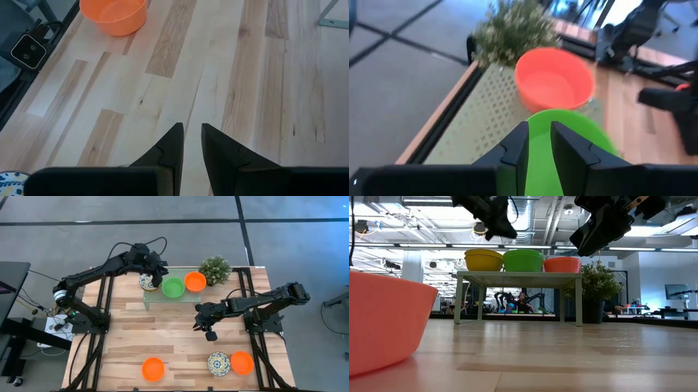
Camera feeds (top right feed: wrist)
depth reading for the spot at x=401, y=64: 1338mm
the spot at x=383, y=39 camera depth: 1461mm
viewer distance to the spot at x=585, y=100: 252mm
d(the spot at x=651, y=62, the spot at x=442, y=153): 657mm
distance between the spot at x=585, y=100 and the spot at x=648, y=70: 445mm
nearest pick (the spot at x=442, y=153, the spot at x=493, y=114): The spot at x=442, y=153
the spot at x=648, y=70 z distance from camera: 558mm
range to the spot at x=651, y=62: 575mm
